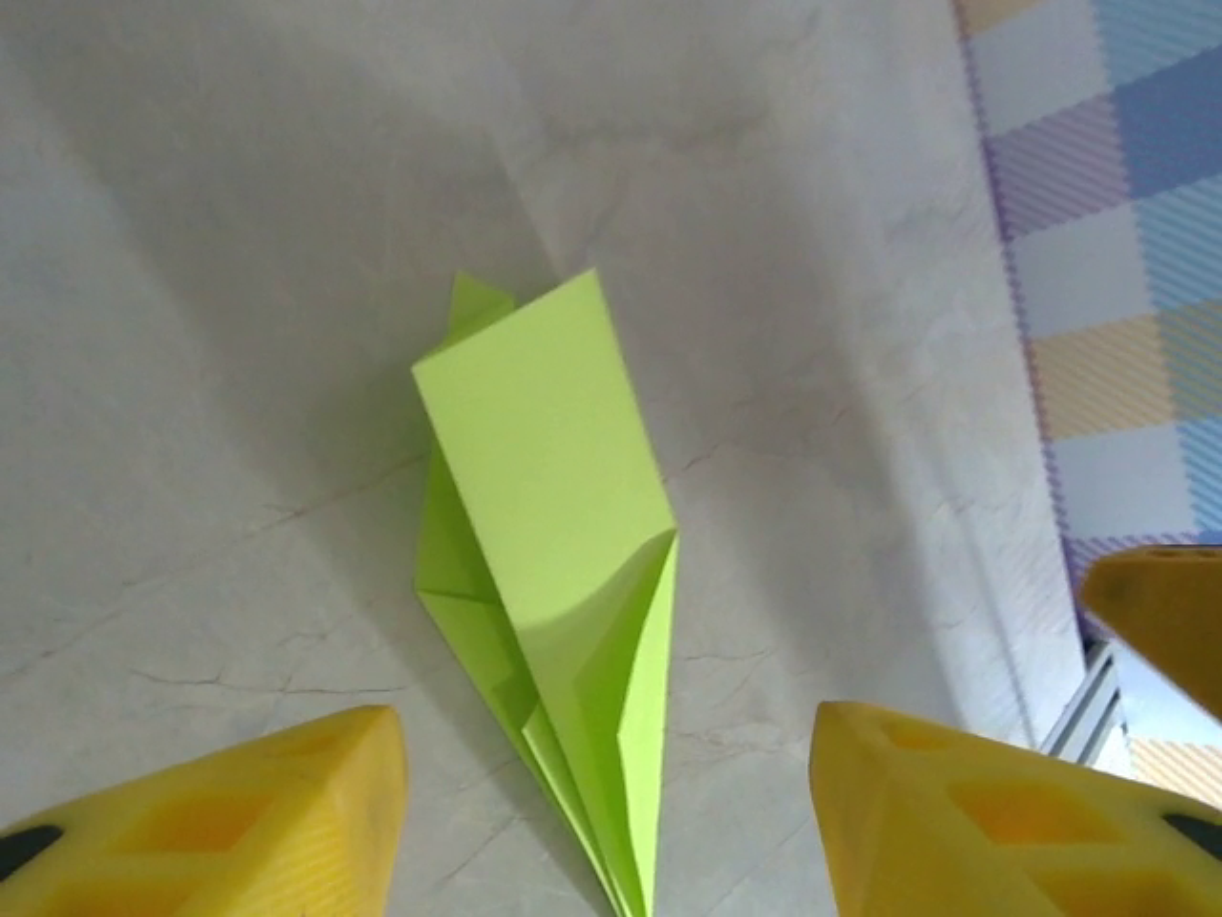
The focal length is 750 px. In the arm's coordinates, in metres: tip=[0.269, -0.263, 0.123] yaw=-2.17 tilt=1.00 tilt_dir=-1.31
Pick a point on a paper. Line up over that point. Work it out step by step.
Paper: pixel (548, 539)
Spot straight below the gripper: (269, 704)
Gap right in the image: about 0.059 m
Gap up in the image: about 0.039 m
Image right, in the arm's axes = (cos(yaw), sin(yaw)) = (cos(-2.17), sin(-2.17)) = (-0.564, -0.826)
Image up, in the arm's axes = (-sin(yaw), cos(yaw)) = (0.826, -0.564)
Move = gap right * image right + gap up * image up = 0.059 * (-0.564, -0.826) + 0.039 * (0.826, -0.564) = (-0.001, -0.071) m
New position = tip + move = (0.269, -0.263) + (-0.001, -0.071) = (0.268, -0.334) m
Distance to move = sqrt((-0.001)^2 + (-0.071)^2) = 0.071 m
Lined up before the move (within 0.02 m)? 0.071 >= 0.02, so no
